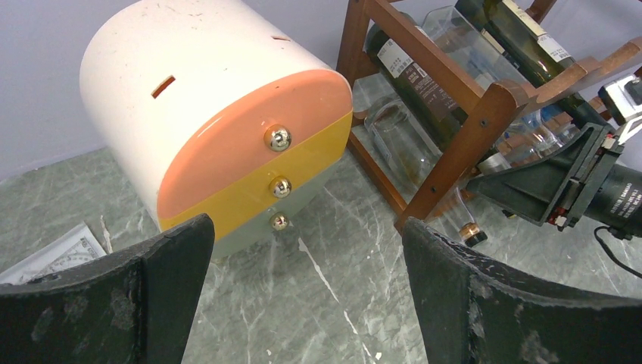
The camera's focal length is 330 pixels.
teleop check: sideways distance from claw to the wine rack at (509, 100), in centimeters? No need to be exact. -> right 15 centimeters
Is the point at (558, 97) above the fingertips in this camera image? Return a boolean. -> true
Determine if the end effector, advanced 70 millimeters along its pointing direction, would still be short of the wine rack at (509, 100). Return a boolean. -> true
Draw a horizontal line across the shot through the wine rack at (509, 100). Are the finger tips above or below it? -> below
